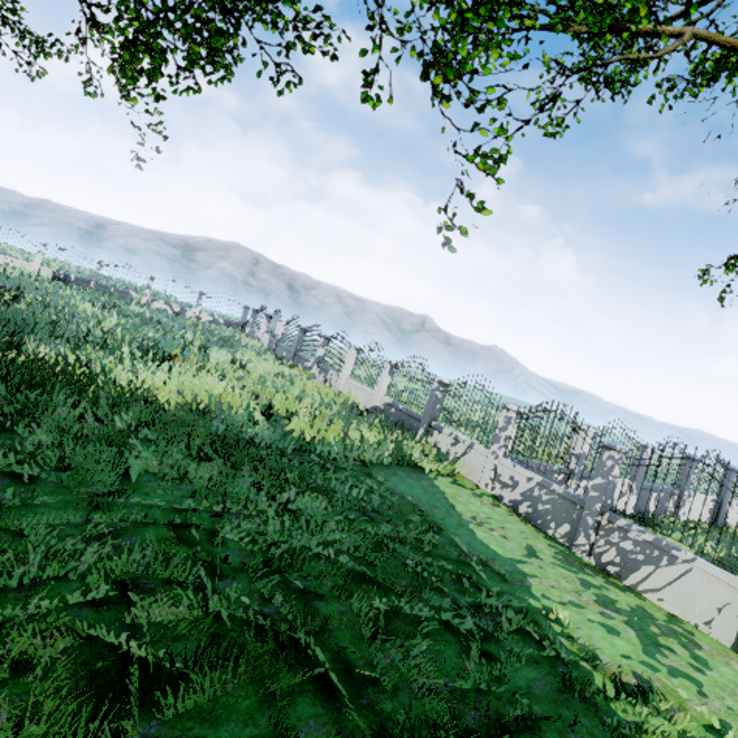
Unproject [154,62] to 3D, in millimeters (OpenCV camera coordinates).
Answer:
(-5663, -8218, 13496)

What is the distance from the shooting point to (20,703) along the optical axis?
10.7ft

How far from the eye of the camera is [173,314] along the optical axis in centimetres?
3432

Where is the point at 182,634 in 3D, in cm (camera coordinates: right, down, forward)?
(-154, 223, 454)

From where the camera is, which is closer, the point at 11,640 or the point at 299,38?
the point at 11,640

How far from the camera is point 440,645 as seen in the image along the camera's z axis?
5.37m

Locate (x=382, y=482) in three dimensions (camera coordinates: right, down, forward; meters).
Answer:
(0.36, 2.39, 10.76)

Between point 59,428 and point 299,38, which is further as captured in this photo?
point 299,38

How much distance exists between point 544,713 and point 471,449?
9.06 m

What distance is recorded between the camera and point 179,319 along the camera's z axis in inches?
1336

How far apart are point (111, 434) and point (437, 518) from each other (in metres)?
5.76

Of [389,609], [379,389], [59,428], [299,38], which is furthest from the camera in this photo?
[379,389]

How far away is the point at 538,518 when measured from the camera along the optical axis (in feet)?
36.9

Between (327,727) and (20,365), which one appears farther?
(20,365)

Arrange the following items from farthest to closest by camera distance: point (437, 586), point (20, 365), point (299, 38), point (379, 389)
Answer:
point (379, 389) > point (299, 38) > point (20, 365) > point (437, 586)

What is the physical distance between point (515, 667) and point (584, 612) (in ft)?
7.97

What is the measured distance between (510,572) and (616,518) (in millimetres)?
3216

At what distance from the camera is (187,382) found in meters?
14.2

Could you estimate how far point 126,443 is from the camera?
8227 mm

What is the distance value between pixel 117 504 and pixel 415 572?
3879mm

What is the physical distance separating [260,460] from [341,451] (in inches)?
92.6

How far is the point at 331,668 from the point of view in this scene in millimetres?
4584

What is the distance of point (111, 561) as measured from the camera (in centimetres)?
531
